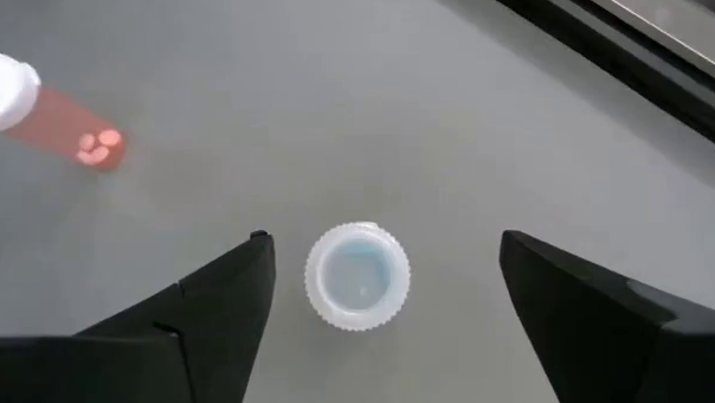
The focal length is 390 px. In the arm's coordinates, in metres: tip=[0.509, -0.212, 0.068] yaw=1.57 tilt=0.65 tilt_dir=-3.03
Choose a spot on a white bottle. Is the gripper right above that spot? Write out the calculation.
White bottle: at (356, 276)
Spot straight below the gripper: (397, 255)
Offset right in the picture: about -0.013 m
Offset up in the picture: about -0.007 m
Picture right, in the arm's axes = (cos(yaw), sin(yaw)) = (cos(1.57), sin(1.57)) = (0.001, 1.000)
Picture up, in the arm's axes = (-sin(yaw), cos(yaw)) = (-1.000, 0.001)
Move = offset right * picture right + offset up * picture up = -0.013 * (0.001, 1.000) + (-0.007) * (-1.000, 0.001) = (0.007, -0.013) m
New position = tip + move = (0.509, -0.212) + (0.007, -0.013) = (0.516, -0.225) m
Length of the move = sqrt(0.007^2 + (-0.013)^2) = 0.015 m
Lined up (within 0.02 m)? 0.015 < 0.02, so yes
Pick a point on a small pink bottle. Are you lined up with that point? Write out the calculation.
Small pink bottle: at (68, 130)
Spot straight below the gripper: (397, 255)
Offset right in the picture: about -0.131 m
Offset up in the picture: about 0.051 m
Picture right, in the arm's axes = (cos(yaw), sin(yaw)) = (cos(1.57), sin(1.57)) = (0.001, 1.000)
Picture up, in the arm's axes = (-sin(yaw), cos(yaw)) = (-1.000, 0.001)
Move = offset right * picture right + offset up * picture up = -0.131 * (0.001, 1.000) + 0.051 * (-1.000, 0.001) = (-0.051, -0.131) m
New position = tip + move = (0.509, -0.212) + (-0.051, -0.131) = (0.458, -0.343) m
Length of the move = sqrt((-0.051)^2 + (-0.131)^2) = 0.141 m
Lined up (within 0.02 m)? 0.141 >= 0.02, so no
